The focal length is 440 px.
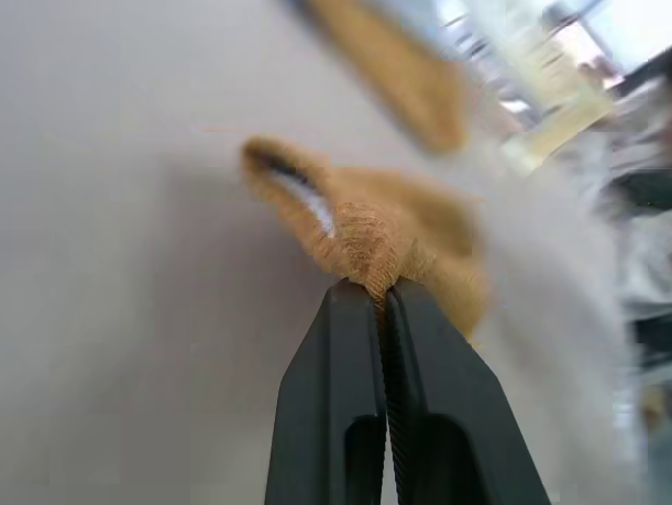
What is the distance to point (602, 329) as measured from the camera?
1.126ft

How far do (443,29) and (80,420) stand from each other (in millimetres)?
412

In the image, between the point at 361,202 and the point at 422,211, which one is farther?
the point at 422,211

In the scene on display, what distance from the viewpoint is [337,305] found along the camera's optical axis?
0.078 meters

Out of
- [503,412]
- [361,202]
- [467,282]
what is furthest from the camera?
[467,282]

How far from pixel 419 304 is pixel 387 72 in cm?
27.0

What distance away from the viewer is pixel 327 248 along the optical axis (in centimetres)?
9.7

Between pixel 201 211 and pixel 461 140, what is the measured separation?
0.243 meters

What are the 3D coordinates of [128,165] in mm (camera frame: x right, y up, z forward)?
(-65, 27, 135)

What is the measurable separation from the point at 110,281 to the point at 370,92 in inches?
9.54

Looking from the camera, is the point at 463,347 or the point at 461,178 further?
the point at 461,178

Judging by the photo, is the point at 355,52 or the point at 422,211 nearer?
the point at 422,211

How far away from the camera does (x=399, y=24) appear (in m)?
0.358

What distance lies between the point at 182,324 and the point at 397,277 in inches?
2.44

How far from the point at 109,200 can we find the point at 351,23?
249 mm

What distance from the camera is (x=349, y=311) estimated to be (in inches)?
3.01

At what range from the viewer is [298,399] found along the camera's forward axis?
0.063m

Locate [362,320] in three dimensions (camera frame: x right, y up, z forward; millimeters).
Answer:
(5, -12, 75)

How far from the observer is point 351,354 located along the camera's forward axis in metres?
0.068

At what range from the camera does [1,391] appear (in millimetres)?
84

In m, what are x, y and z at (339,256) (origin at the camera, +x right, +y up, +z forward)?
(0.001, -0.001, 0.093)

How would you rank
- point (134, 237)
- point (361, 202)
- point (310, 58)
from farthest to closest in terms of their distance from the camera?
1. point (310, 58)
2. point (134, 237)
3. point (361, 202)

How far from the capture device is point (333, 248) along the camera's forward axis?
9.5cm
